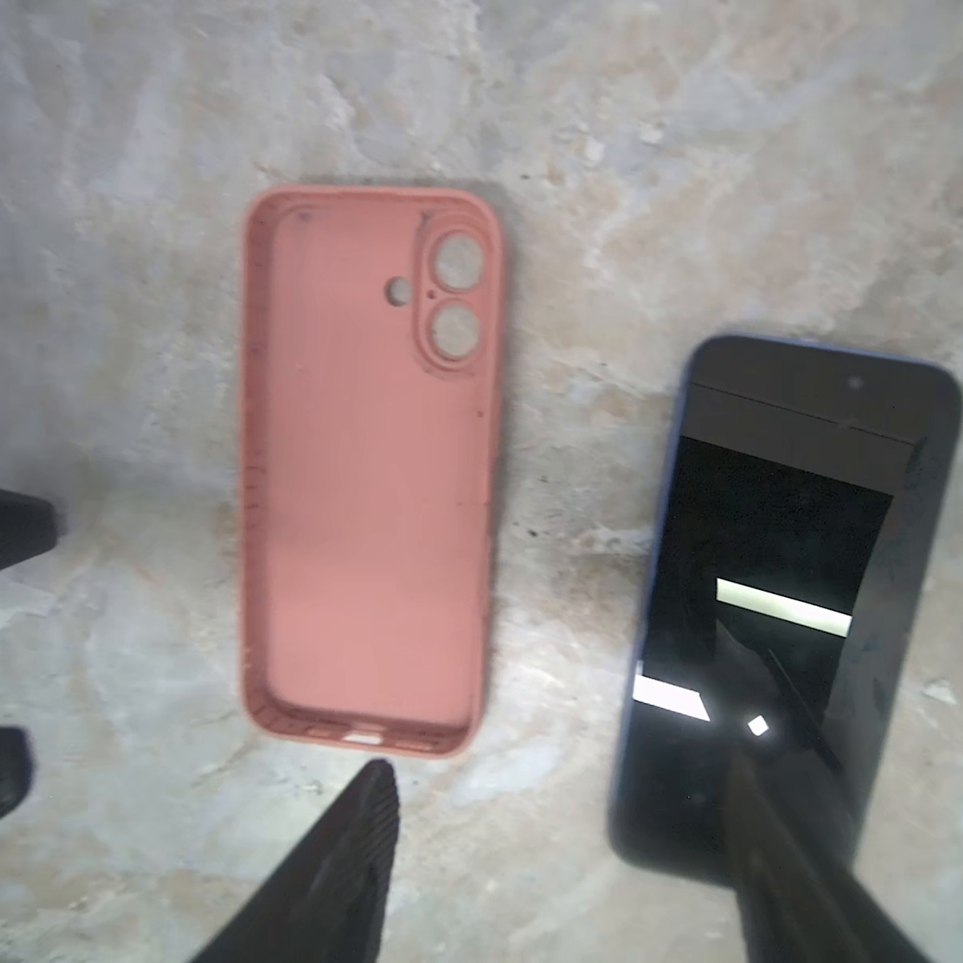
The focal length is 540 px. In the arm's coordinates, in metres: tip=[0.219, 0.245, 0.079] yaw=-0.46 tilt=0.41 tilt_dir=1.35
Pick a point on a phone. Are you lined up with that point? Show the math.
Phone: at (783, 585)
Spot straight below the gripper: (579, 644)
Gap right in the picture ≈ 0.057 m
Gap up in the picture ≈ 0.020 m
Picture right, in the arm's axes = (cos(yaw), sin(yaw)) = (cos(-0.46), sin(-0.46)) = (0.896, -0.444)
Picture up, in the arm's axes = (-sin(yaw), cos(yaw)) = (0.444, 0.896)
Move = gap right * picture right + gap up * picture up = 0.057 * (0.896, -0.444) + 0.020 * (0.444, 0.896) = (0.060, -0.007) m
Target = tip + move = (0.219, 0.245) + (0.060, -0.007) = (0.279, 0.238) m
Distance to move = sqrt(0.060^2 + (-0.007)^2) = 0.060 m
Lined up (within 0.02 m)? 0.060 >= 0.02, so no
